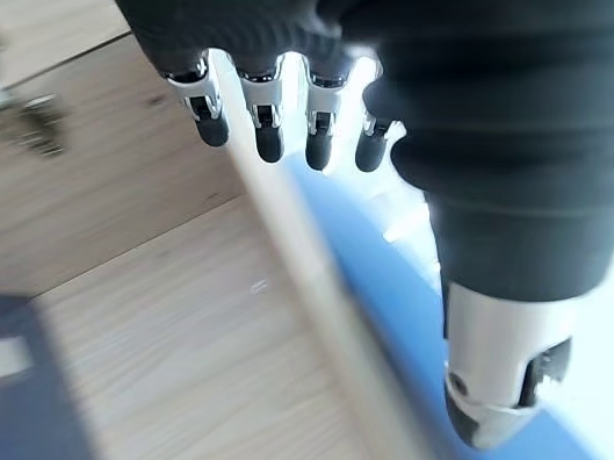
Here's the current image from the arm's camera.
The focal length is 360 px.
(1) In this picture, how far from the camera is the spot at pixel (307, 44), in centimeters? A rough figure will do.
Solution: 8 centimeters
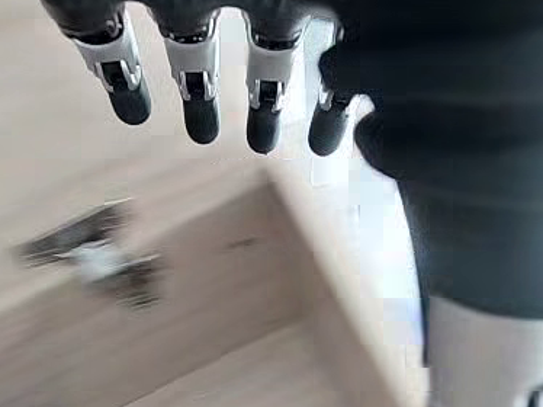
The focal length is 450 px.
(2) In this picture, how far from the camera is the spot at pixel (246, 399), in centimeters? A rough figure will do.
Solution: 51 centimeters
